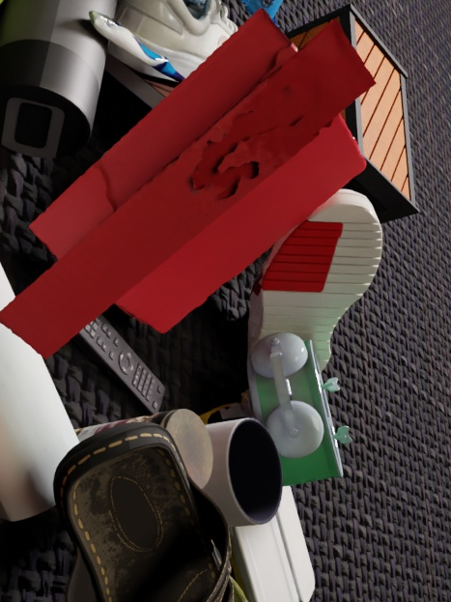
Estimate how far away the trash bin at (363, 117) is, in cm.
94.0
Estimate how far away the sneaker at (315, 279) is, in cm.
79.7
